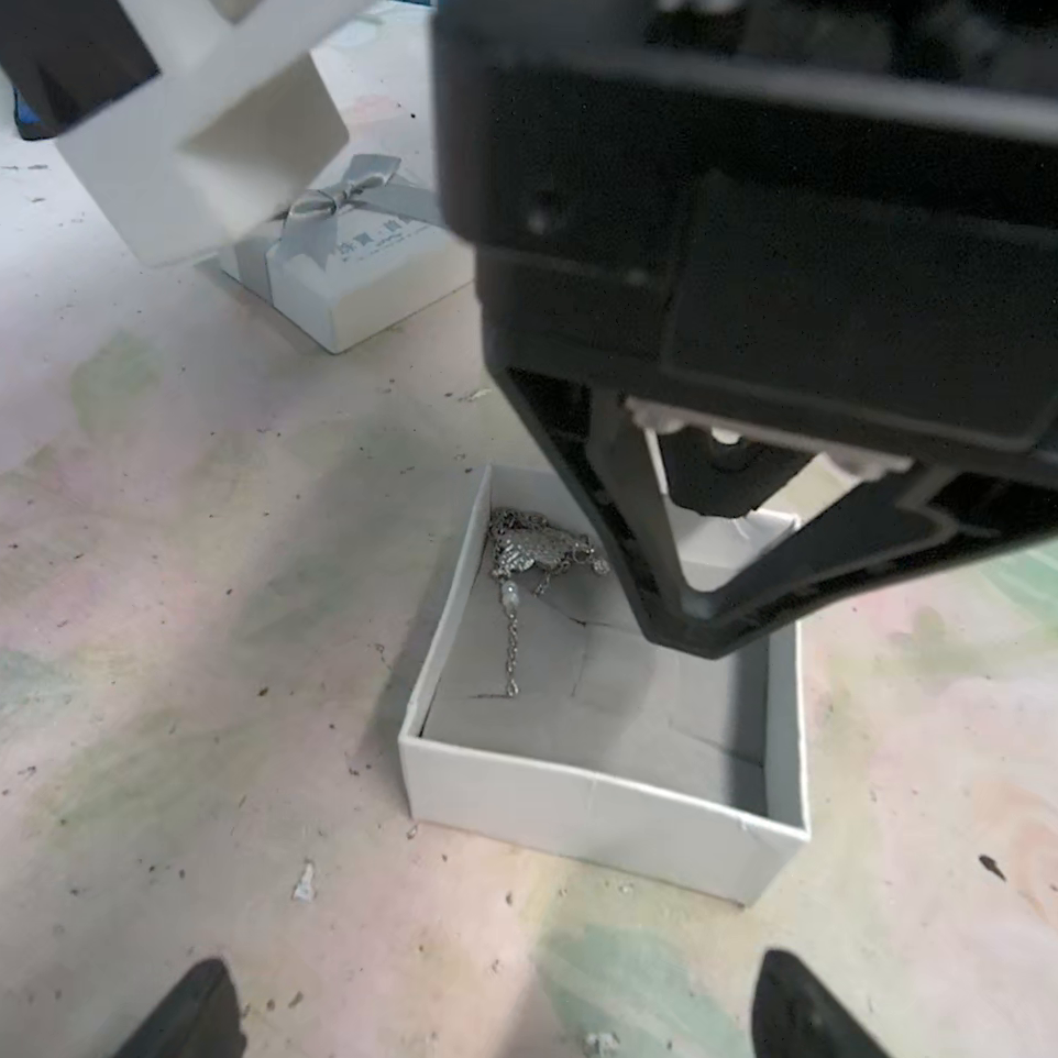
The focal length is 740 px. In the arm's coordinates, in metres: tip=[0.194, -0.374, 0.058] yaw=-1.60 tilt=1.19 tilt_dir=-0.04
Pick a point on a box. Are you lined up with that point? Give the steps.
Box: at (593, 818)
Where the gripper would land if lowered straight down: (489, 1038)
Error right in the image ≈ 0.019 m
Error up in the image ≈ 0.030 m
Image right, in the arm's axes = (cos(yaw), sin(yaw)) = (cos(-1.60), sin(-1.60)) = (-0.029, -1.000)
Image up, in the arm's axes = (-sin(yaw), cos(yaw)) = (1.000, -0.029)
Move = error right × image right + error up × image up = 0.019 × (-0.029, -1.000) + 0.030 × (1.000, -0.029) = (0.029, -0.020) m
Target = tip + move = (0.194, -0.374) + (0.029, -0.020) = (0.223, -0.394) m
Distance to move = √(0.029² + (-0.020)²) = 0.035 m
Lined up (within 0.02 m)? 0.035 ≥ 0.02, so no
